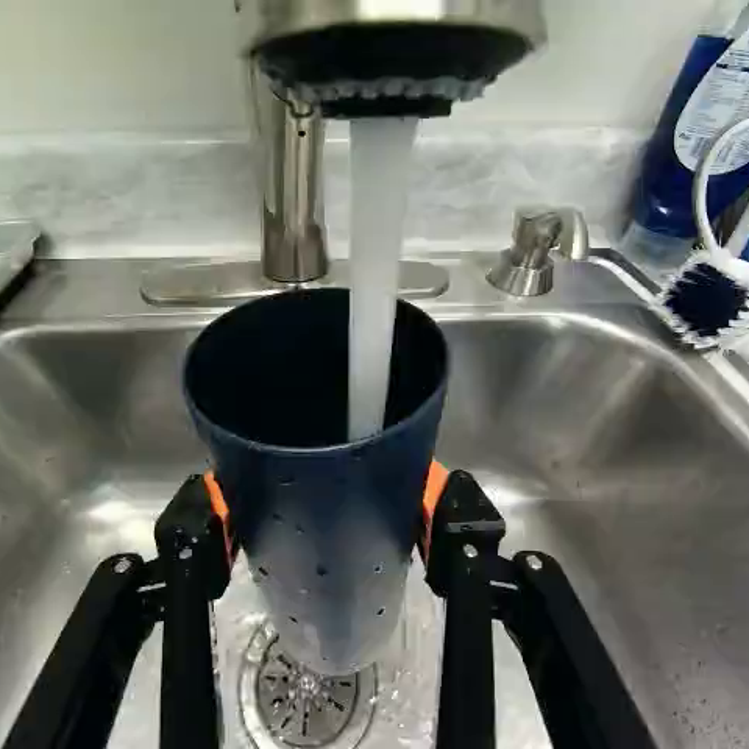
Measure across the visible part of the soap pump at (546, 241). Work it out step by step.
True size: about 7.0 cm
Edge pixels: (523, 295), (563, 206)
Size in the image = sqrt((563 - 523)^2 + (295 - 206)^2) = 98 px
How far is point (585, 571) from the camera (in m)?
0.316
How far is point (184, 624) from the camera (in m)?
0.101
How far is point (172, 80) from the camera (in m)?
0.298
